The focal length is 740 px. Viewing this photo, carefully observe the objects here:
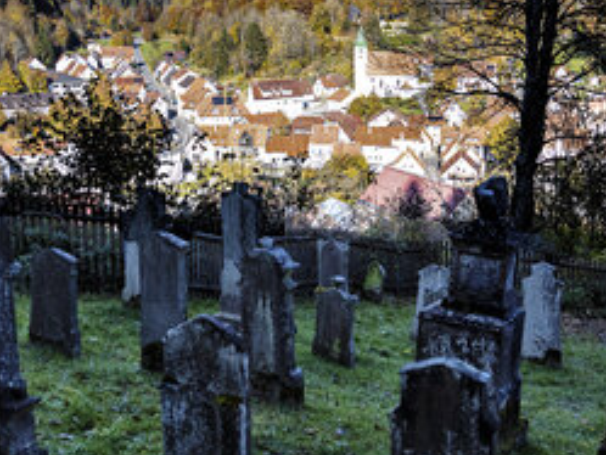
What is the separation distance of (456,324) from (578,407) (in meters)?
3.54

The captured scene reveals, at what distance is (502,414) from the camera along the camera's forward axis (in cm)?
790

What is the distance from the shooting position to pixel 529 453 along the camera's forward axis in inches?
307

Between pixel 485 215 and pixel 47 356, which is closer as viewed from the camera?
pixel 485 215

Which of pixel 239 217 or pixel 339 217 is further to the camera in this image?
pixel 339 217

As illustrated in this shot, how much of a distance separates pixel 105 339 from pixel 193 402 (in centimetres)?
596

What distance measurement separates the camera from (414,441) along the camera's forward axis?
448cm

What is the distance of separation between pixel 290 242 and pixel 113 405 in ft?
31.1

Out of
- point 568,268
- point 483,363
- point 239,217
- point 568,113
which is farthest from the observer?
point 568,268

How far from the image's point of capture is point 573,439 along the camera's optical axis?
27.4ft

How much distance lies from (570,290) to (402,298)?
431cm

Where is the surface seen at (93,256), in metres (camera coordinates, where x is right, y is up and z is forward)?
(-3.95, -0.55, 14.05)

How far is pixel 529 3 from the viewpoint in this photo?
42.9 feet

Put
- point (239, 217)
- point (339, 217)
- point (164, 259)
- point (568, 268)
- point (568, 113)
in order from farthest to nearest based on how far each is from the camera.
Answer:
point (339, 217)
point (568, 268)
point (568, 113)
point (239, 217)
point (164, 259)

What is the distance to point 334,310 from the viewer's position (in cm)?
1085

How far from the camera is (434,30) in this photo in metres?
14.5

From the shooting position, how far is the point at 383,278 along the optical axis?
58.8ft

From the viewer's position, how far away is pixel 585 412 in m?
9.72

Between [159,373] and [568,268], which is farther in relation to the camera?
[568,268]

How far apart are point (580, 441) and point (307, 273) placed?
9.80 m

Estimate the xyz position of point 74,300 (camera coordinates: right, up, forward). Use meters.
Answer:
(-2.94, -0.94, 9.58)

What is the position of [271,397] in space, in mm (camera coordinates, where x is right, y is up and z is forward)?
(-357, -1983, 8578)

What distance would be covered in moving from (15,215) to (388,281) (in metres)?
9.13
